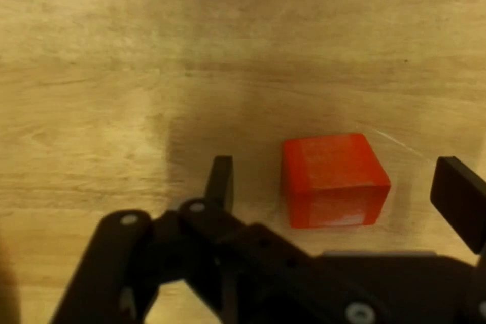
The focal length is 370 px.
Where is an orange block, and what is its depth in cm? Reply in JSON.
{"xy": [335, 181], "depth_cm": 15.0}
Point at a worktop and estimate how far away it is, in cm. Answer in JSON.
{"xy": [94, 90], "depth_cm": 17.2}
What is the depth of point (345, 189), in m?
0.148
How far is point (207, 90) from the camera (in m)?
0.174
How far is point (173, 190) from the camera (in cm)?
18.5
